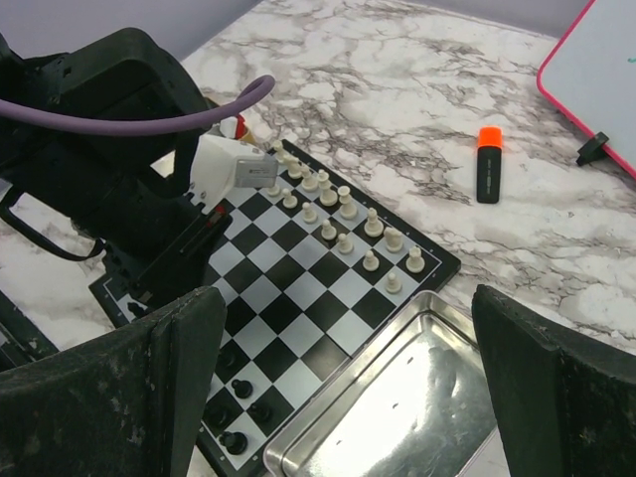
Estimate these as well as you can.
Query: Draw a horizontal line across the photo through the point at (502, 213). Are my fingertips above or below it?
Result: Below
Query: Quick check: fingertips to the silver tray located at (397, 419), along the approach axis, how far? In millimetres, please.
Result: 36 millimetres
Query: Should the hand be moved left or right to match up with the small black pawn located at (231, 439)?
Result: Left
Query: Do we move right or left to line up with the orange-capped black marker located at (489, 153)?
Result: Right
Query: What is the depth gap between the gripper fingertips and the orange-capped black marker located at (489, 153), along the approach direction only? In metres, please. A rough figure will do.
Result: 0.31 metres
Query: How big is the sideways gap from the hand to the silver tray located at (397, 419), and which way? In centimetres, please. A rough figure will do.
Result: Right: 4 centimetres
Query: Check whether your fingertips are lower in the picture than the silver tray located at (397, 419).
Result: No
